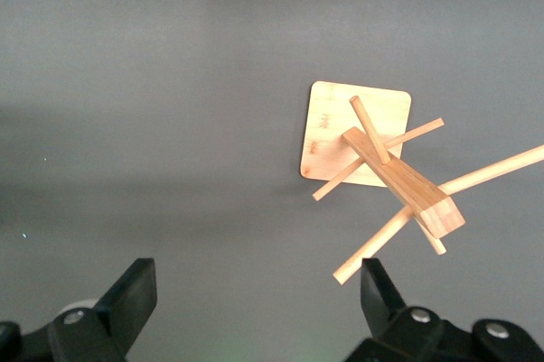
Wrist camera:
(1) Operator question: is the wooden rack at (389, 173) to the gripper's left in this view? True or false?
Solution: false
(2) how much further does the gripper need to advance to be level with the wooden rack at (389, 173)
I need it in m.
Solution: 0.176 m
